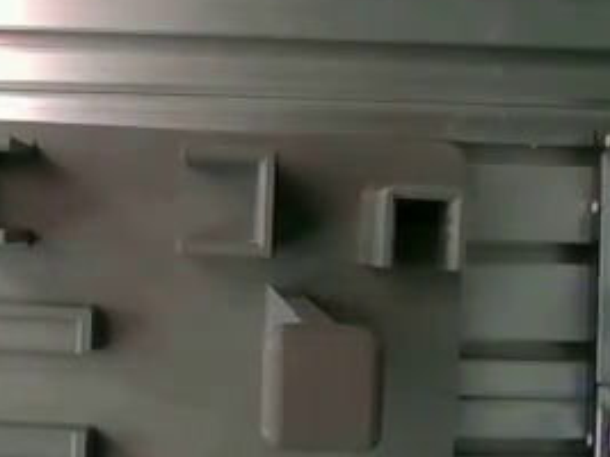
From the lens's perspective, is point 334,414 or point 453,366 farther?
point 453,366

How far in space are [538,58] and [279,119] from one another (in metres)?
0.108

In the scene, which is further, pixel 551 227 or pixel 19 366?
pixel 551 227

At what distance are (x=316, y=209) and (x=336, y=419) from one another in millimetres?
151

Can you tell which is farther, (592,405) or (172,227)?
(592,405)

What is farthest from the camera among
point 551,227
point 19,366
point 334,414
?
point 551,227

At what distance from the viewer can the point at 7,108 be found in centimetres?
35.7

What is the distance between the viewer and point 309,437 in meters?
0.219

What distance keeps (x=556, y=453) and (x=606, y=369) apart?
4.2 cm

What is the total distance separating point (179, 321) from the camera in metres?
0.356

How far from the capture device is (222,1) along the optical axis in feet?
1.191

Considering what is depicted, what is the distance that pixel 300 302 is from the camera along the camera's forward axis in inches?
12.68

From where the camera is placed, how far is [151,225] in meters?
0.355

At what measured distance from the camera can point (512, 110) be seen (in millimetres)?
374

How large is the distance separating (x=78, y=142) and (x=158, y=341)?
0.085 metres

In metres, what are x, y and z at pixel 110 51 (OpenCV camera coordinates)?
(-0.078, -0.071, 0.360)

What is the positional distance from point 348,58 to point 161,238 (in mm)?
105

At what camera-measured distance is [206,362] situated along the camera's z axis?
0.357 meters

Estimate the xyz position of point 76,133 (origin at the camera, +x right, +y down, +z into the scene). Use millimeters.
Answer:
(-90, -37, 353)

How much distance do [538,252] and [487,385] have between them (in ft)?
0.189

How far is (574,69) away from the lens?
1.233 feet

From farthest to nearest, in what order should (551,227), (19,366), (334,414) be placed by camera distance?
(551,227) > (19,366) > (334,414)

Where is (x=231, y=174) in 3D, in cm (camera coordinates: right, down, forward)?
(-2.9, -2.1, 35.7)
